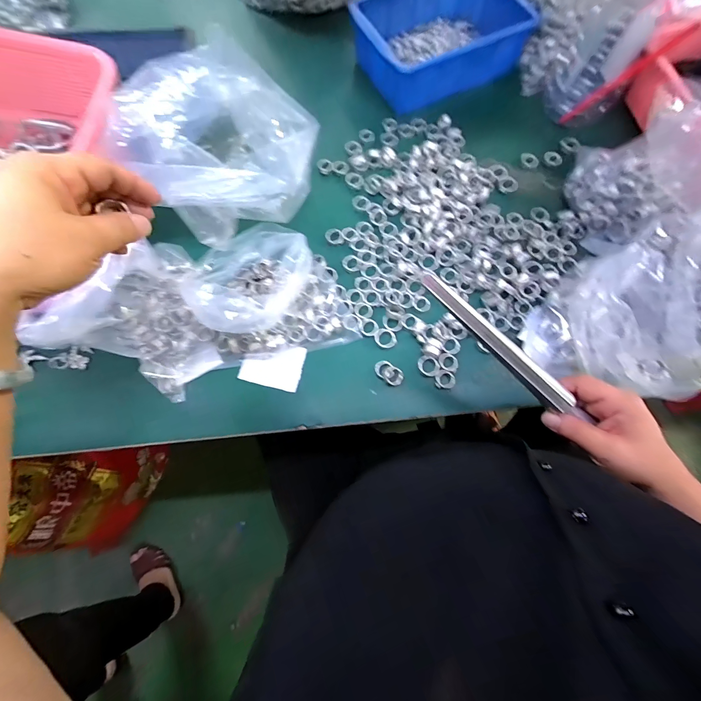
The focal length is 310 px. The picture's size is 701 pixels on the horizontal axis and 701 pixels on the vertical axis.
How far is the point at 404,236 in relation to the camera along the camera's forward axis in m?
0.410

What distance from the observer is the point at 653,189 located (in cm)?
36.3

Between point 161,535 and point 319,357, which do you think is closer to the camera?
point 319,357

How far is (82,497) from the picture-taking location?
766 mm

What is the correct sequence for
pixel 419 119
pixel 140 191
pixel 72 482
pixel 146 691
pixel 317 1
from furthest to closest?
pixel 146 691 > pixel 72 482 > pixel 317 1 > pixel 419 119 > pixel 140 191

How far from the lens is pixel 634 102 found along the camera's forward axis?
1.428 feet

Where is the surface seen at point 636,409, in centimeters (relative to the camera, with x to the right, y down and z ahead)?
(24.2, 5.0, 26.1)

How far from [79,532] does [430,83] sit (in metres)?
1.200

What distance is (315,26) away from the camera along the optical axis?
559 mm

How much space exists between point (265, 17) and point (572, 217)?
646 mm

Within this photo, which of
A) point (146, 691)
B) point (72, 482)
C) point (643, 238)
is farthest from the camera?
point (146, 691)

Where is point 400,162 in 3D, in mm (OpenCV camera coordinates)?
(75, -279, 457)

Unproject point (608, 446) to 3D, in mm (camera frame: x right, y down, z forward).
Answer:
(216, 80, 257)

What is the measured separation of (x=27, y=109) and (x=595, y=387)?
2.372 ft

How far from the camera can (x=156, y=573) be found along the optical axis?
0.897 meters

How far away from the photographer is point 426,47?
495mm

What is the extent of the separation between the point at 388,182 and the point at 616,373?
0.361m

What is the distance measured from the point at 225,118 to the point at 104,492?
0.936 m

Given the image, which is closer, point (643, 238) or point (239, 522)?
point (643, 238)

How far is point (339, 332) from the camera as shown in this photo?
0.381 meters

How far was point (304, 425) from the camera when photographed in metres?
0.358

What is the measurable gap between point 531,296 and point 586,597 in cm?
32.8
